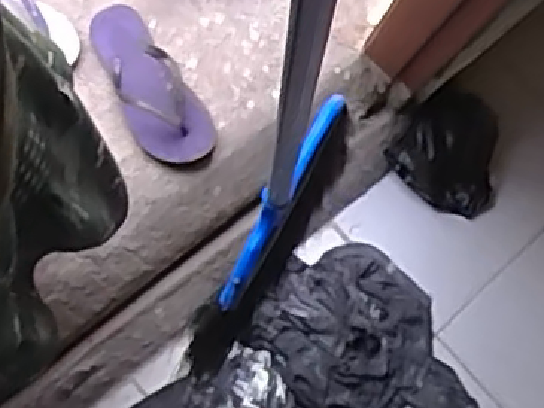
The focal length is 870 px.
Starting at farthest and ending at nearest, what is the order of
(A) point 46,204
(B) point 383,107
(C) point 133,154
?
(B) point 383,107
(C) point 133,154
(A) point 46,204

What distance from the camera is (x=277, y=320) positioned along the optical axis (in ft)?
4.33

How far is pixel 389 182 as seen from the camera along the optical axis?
1400 millimetres

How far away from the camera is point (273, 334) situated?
4.328 ft

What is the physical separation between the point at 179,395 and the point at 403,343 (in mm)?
337

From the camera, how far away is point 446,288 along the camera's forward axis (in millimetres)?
1346

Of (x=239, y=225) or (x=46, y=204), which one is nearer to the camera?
(x=46, y=204)

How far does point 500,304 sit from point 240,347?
39.0cm

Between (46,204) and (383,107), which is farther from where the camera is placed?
(383,107)

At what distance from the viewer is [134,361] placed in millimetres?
1303

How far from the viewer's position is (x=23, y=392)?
4.018ft

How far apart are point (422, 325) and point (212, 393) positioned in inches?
12.84

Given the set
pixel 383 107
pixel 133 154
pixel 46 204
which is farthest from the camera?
pixel 383 107

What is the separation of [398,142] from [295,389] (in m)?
0.40

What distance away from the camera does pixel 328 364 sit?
4.261 ft

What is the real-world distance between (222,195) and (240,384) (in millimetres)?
284

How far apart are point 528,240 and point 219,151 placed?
1.631ft

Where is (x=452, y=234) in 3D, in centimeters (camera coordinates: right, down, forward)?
(27.5, 4.5, 138.1)

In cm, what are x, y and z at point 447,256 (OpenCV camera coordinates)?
(26.5, 7.9, 136.4)

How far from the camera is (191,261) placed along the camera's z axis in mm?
1287

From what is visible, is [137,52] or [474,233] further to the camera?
[474,233]

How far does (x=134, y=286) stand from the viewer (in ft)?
4.08

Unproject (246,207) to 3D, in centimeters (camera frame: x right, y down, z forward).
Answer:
(-3.8, 0.5, 128.9)
